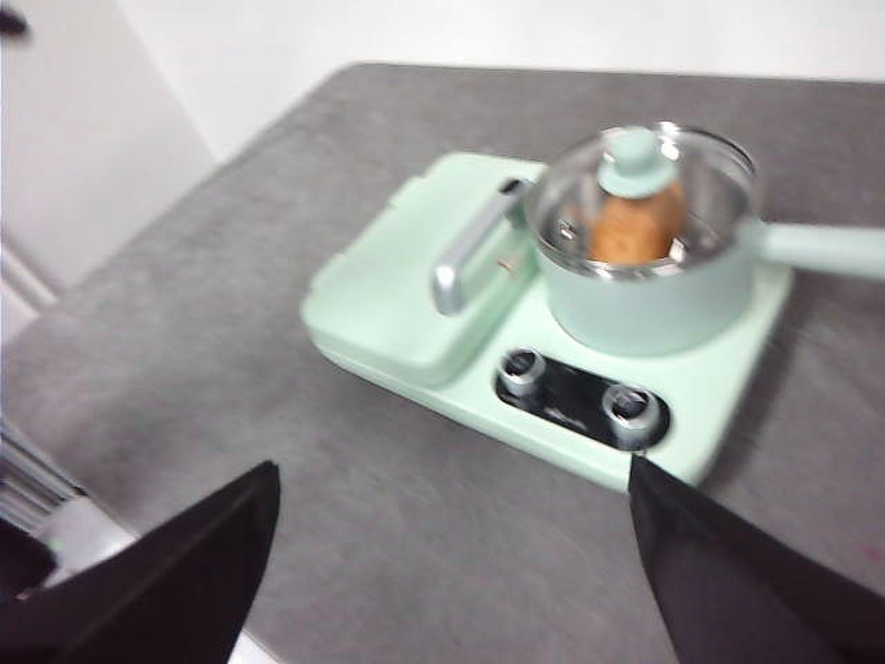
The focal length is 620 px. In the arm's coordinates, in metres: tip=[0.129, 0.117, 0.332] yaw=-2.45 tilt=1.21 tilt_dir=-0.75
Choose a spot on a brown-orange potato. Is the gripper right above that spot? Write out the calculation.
Brown-orange potato: pixel (634, 230)
Where the gripper would land: below the image
Error right in the image ≈ 0.075 m
Error up in the image ≈ 0.294 m
Image right, in the arm's axes = (cos(yaw), sin(yaw)) = (cos(-2.45), sin(-2.45)) = (-0.770, -0.638)
Image up, in the arm's axes = (-sin(yaw), cos(yaw)) = (0.638, -0.770)
Move = error right × image right + error up × image up = 0.075 × (-0.770, -0.638) + 0.294 × (0.638, -0.770) = (0.130, -0.274) m
New position = tip + move = (0.129, 0.117) + (0.130, -0.274) = (0.259, -0.157) m
Distance to move = √(0.130² + (-0.274)²) = 0.303 m
Lined up (within 0.02 m)? 0.303 ≥ 0.02, so no
